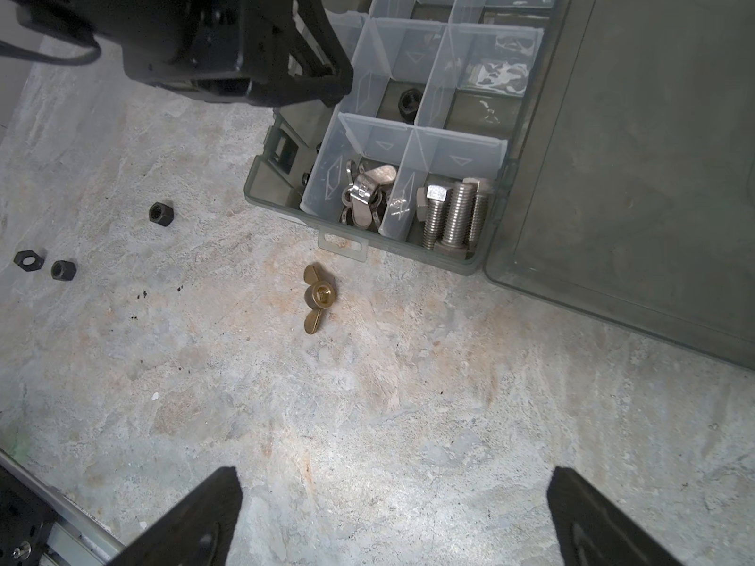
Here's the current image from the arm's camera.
If the brass wing nut at pixel <316, 295> is nudged a bit to the right in the camera view, does the horizontal gap between it and the screws at pixel <451, 213> shrink?

yes

In the camera image, is it false that the brass wing nut at pixel <316, 295> isn't on the screws at pixel <451, 213>'s left?

yes

